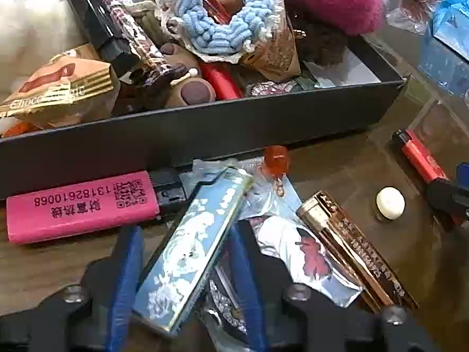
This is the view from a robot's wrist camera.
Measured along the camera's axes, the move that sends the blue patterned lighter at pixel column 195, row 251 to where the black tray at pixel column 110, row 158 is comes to 35 mm to the left, 34 mm up and 14 mm forward.
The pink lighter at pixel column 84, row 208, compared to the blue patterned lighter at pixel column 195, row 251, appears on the left side in the image.
